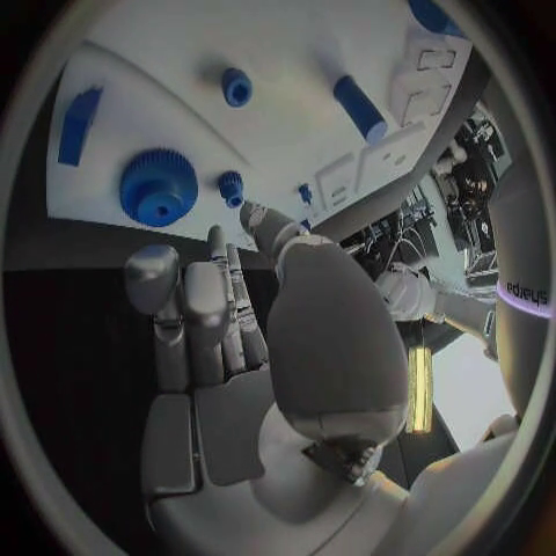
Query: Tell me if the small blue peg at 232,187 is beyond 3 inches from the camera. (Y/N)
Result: Y.
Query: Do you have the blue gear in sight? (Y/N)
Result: Y.
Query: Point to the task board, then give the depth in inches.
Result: 301,129, 4.1 inches
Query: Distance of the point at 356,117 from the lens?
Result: About 2.6 inches.
